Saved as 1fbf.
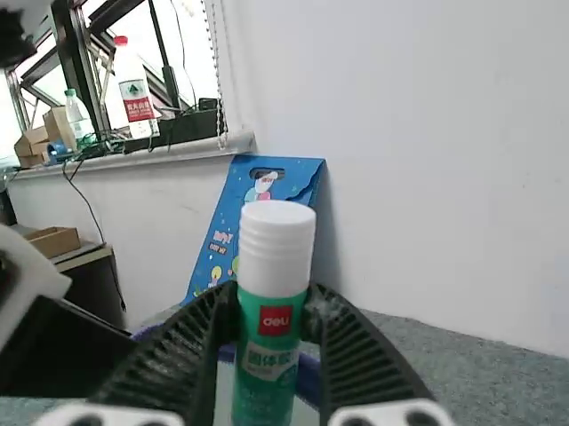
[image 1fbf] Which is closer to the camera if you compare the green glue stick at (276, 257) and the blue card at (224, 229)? the green glue stick
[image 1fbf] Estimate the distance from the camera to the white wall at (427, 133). 17.3 inches
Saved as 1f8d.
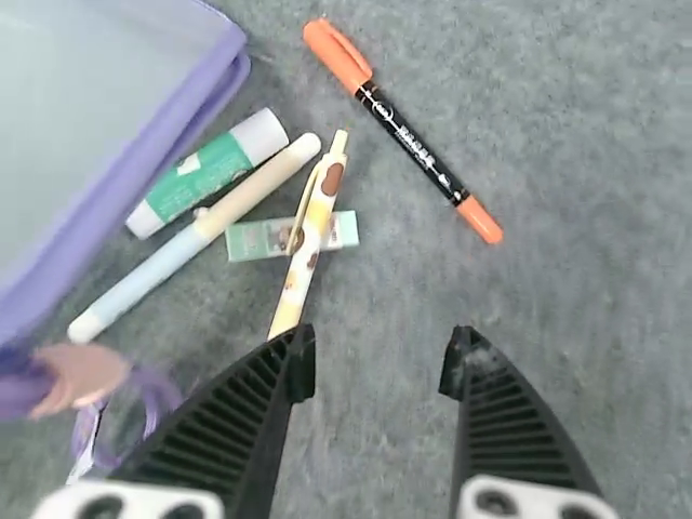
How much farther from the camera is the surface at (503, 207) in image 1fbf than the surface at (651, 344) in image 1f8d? 6.4 inches
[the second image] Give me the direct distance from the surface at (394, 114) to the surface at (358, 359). 4.7 inches
